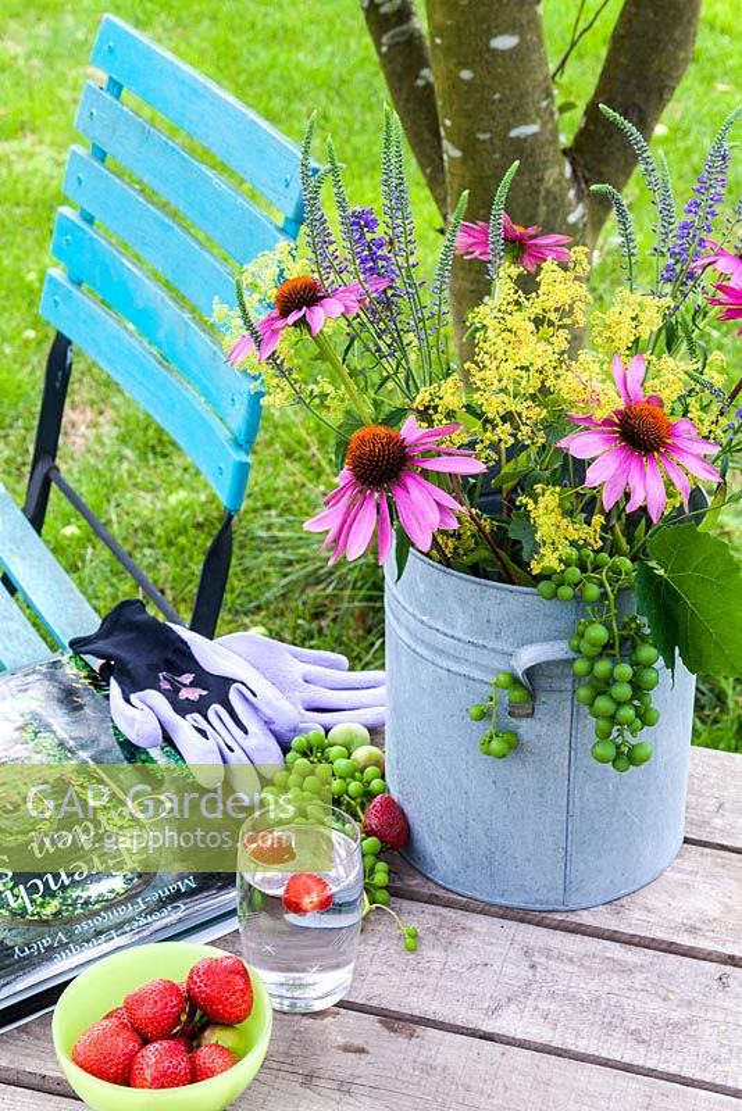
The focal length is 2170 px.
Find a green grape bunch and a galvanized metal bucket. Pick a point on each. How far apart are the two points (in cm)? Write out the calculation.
Green grape bunch: pixel (349, 792), depth: about 129.9 cm
Galvanized metal bucket: pixel (550, 768), depth: about 119.7 cm
Gap in the image plane: about 11.5 cm
Depth gap = 129.9 - 119.7 = 10.2 cm
Total distance = sqrt(gap in the image plane^2 + depth gap^2) = sqrt(11.5^2 + 10.2^2) = 15.4 cm
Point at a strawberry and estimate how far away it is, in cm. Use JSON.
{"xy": [107, 1050], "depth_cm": 108.8}
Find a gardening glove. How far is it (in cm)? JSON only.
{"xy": [186, 692], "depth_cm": 138.5}
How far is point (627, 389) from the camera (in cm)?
110.1
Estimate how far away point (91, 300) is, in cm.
185.6
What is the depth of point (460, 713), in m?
1.20
